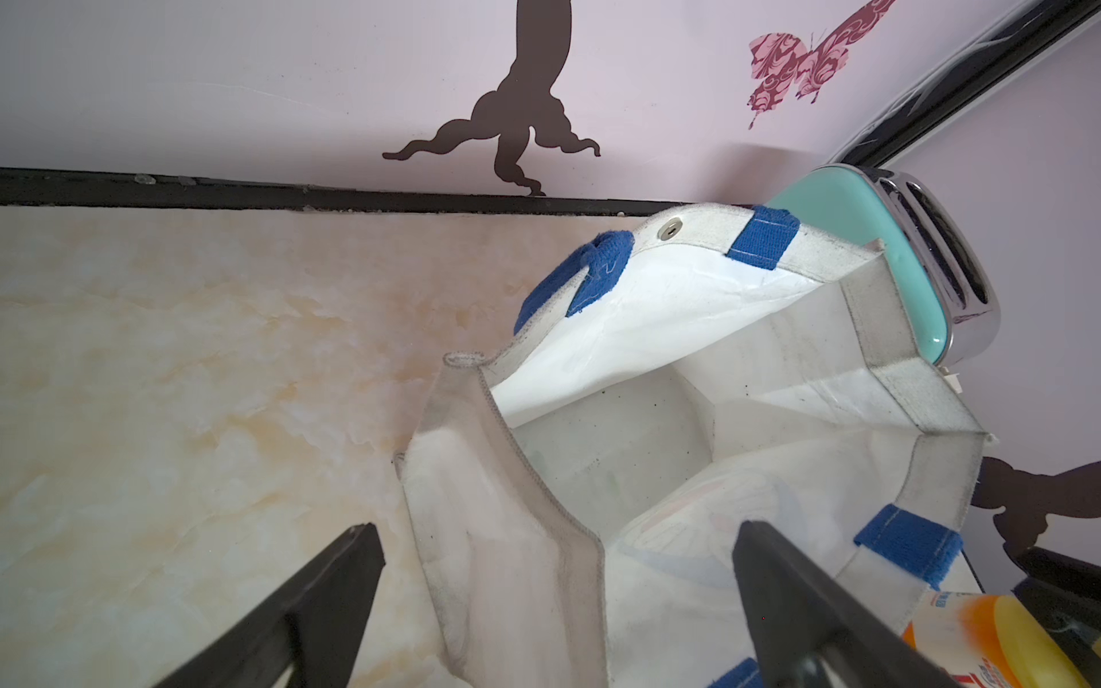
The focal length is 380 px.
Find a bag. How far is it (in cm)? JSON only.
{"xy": [651, 409], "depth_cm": 42.9}
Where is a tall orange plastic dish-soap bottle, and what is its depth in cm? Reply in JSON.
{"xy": [976, 634], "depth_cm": 24.9}
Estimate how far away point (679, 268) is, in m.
0.261
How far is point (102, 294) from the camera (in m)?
0.283
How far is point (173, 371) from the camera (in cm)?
28.2
